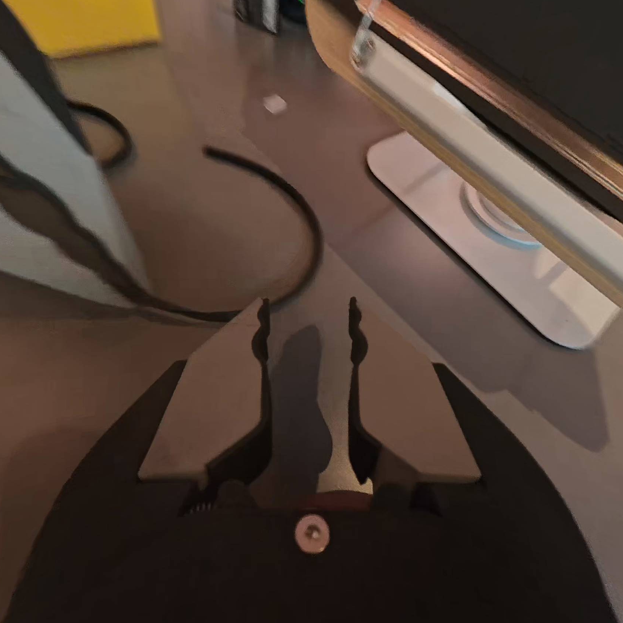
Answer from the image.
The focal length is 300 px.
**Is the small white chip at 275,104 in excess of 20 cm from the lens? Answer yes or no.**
yes

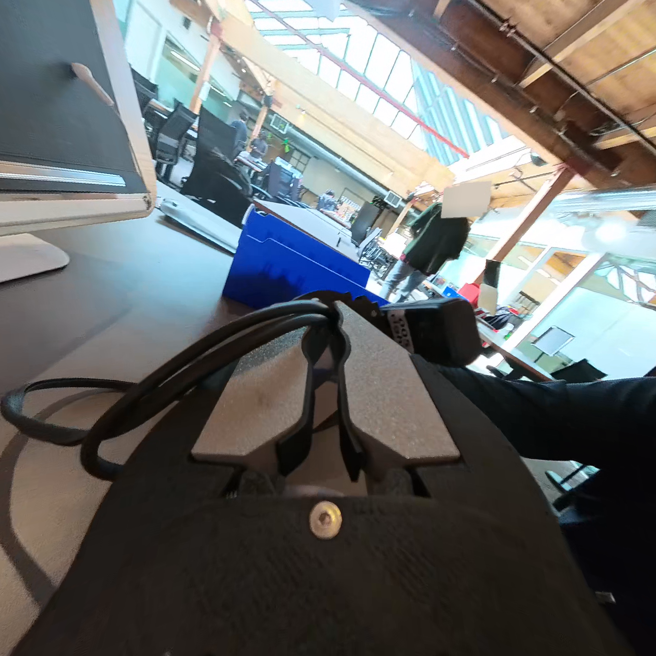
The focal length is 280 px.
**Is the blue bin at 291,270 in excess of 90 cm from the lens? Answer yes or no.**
no

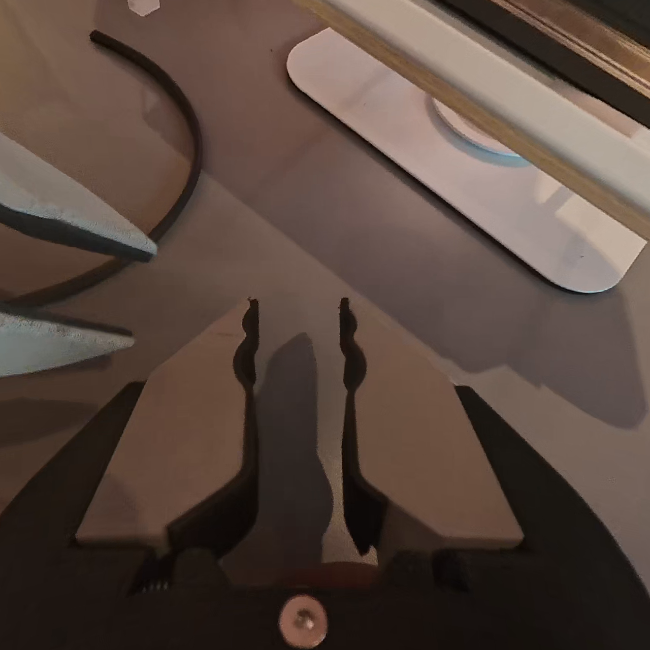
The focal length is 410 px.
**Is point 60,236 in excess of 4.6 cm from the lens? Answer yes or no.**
yes

